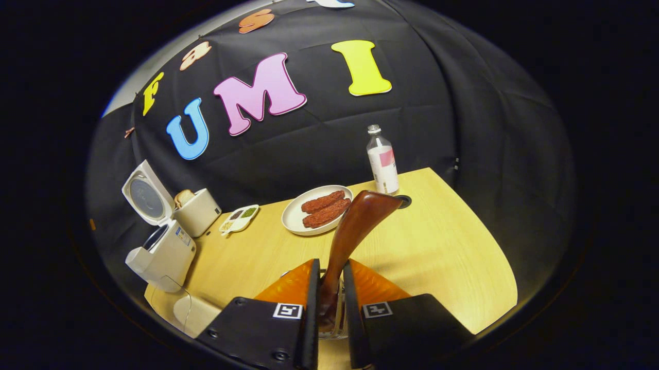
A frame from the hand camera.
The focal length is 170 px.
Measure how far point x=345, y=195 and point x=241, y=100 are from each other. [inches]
22.6 inches

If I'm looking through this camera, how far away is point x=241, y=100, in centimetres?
49.5 centimetres

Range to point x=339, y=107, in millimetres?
505 millimetres

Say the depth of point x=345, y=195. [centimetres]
44.6 centimetres

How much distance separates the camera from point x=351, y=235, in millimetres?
108 millimetres

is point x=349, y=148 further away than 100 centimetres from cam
no

